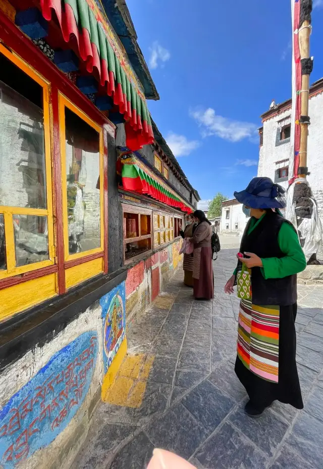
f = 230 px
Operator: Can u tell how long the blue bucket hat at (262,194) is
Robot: about 0.33 m
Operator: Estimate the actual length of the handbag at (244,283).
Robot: about 0.25 m
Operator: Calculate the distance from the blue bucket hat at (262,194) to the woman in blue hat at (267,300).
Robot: about 0.69 m
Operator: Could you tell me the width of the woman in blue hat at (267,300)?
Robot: about 0.47 m
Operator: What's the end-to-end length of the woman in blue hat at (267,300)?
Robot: about 1.52 m
